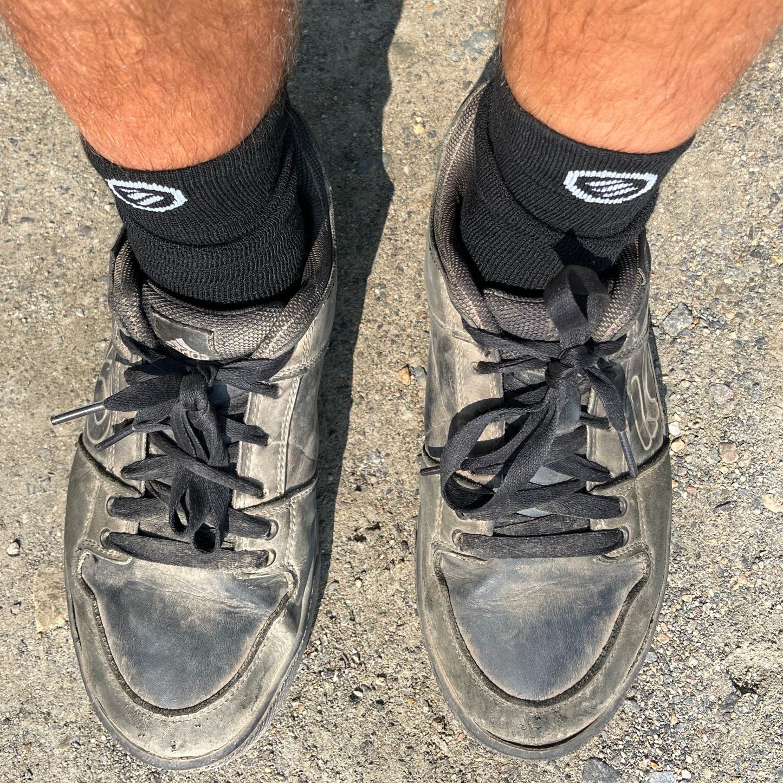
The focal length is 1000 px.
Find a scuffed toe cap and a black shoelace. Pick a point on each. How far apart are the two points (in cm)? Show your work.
Scuffed toe cap: pixel (179, 625), depth ~ 43.0 cm
Black shoelace: pixel (542, 435), depth ~ 41.6 cm
Gap across the image ~ 17.5 cm
Depth gap = 43.0 - 41.6 = 1.4 cm
Distance = sqrt(gap across the image**2 + depth gap**2) = sqrt(17.5**2 + 1.4**2) = 17.6 cm
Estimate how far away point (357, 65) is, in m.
0.55
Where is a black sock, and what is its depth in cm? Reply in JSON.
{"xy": [550, 196], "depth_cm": 39.4}
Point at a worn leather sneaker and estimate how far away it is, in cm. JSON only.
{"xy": [538, 492], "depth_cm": 42.8}
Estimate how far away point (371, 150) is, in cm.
54.1
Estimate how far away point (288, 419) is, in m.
0.44
